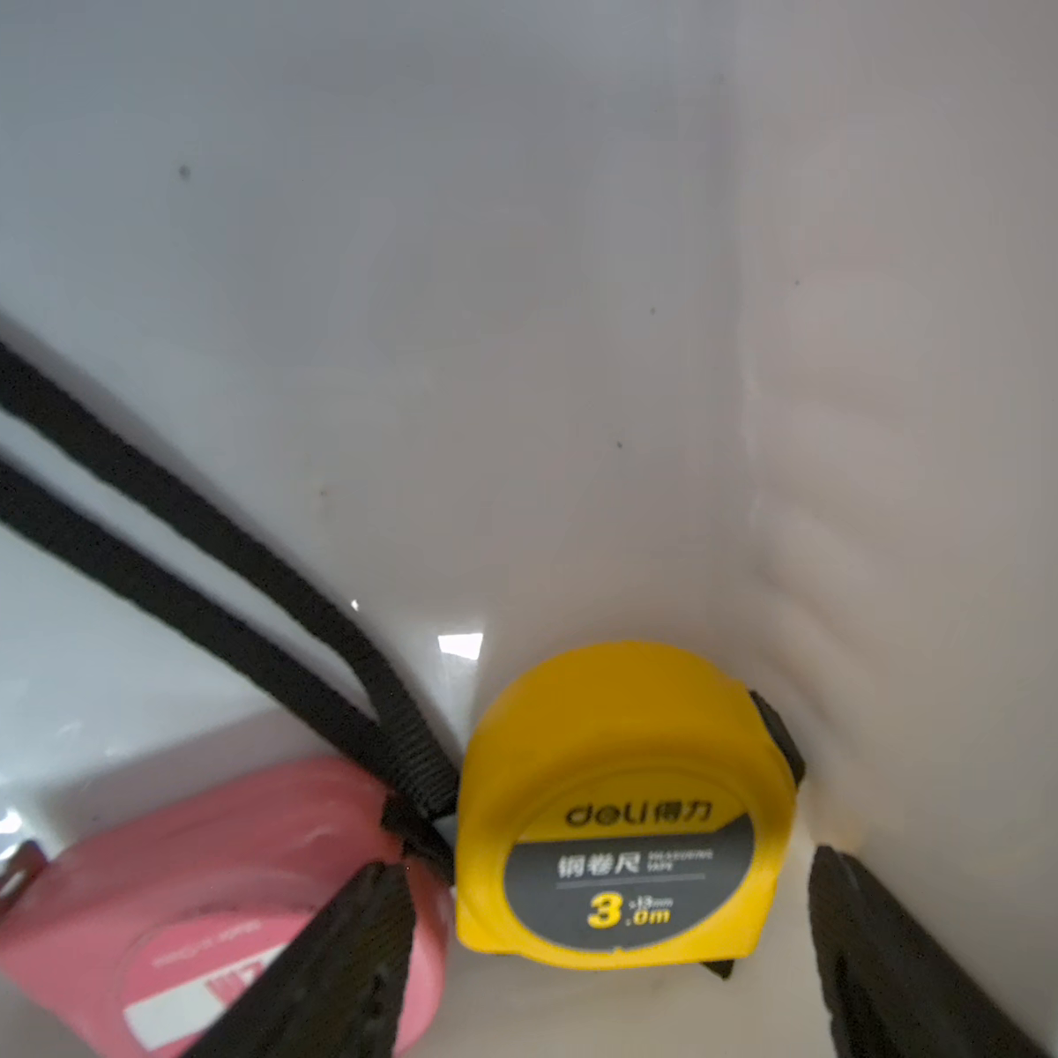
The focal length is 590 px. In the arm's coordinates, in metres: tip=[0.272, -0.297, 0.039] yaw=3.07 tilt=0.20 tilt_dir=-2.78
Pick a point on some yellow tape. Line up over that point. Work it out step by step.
Yellow tape: pixel (618, 816)
Spot straight below the gripper: (612, 888)
Error right in the picture ≈ 0.000 m
Error up in the picture ≈ 0.019 m
Picture right, in the arm's axes = (cos(yaw), sin(yaw)) = (cos(3.07), sin(3.07)) = (-0.997, 0.072)
Picture up, in the arm's axes = (-sin(yaw), cos(yaw)) = (-0.072, -0.997)
Move = error right · picture right + error up · picture up = 0.000 · (-0.997, 0.072) + 0.019 · (-0.072, -0.997) = (-0.001, -0.019) m
Target = tip + move = (0.272, -0.297) + (-0.001, -0.019) = (0.271, -0.316) m
Length of the move = √((-0.001)² + (-0.019)²) = 0.019 m
Already lined up (within 0.02 m)? 0.019 < 0.02, so yes
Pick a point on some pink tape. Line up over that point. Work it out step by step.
Pink tape: pixel (213, 897)
Spot straight below the gripper: (612, 888)
Error right in the picture ≈ -0.060 m
Error up in the picture ≈ 0.004 m
Picture right, in the arm's axes = (cos(yaw), sin(yaw)) = (cos(3.07), sin(3.07)) = (-0.997, 0.072)
Picture up, in the arm's axes = (-sin(yaw), cos(yaw)) = (-0.072, -0.997)
Move = error right · picture right + error up · picture up = -0.060 · (-0.997, 0.072) + 0.004 · (-0.072, -0.997) = (0.060, -0.008) m
Target = tip + move = (0.272, -0.297) + (0.060, -0.008) = (0.332, -0.305) m
Length of the move = √(0.060² + (-0.008)²) = 0.061 m
Already lined up (within 0.02 m)? 0.061 ≥ 0.02, so no
